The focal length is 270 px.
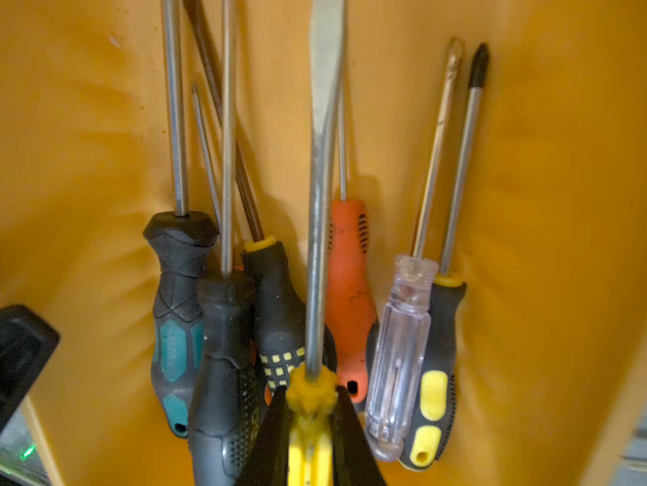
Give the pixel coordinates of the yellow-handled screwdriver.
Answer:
(315, 251)

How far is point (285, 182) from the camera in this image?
0.114 metres

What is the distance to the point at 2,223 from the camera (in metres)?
0.073

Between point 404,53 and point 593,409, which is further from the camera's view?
point 404,53

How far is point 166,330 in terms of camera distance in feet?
0.366

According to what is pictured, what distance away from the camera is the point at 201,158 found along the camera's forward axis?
0.113 meters

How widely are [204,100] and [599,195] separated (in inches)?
4.92

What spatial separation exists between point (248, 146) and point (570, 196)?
10.3 cm

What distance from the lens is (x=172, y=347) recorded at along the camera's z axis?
113 millimetres

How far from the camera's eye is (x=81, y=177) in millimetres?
91

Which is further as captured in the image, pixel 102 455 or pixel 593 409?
pixel 102 455

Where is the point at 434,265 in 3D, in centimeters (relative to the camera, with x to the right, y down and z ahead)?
(4.1, 0.8, 10.5)

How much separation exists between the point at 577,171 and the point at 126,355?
0.170 m

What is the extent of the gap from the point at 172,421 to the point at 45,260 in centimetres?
8.5

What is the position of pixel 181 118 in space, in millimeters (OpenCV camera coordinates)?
(-56, -46, 103)

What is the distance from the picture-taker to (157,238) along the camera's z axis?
0.337ft

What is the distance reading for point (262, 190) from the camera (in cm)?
11.5

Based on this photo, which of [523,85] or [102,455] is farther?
[102,455]
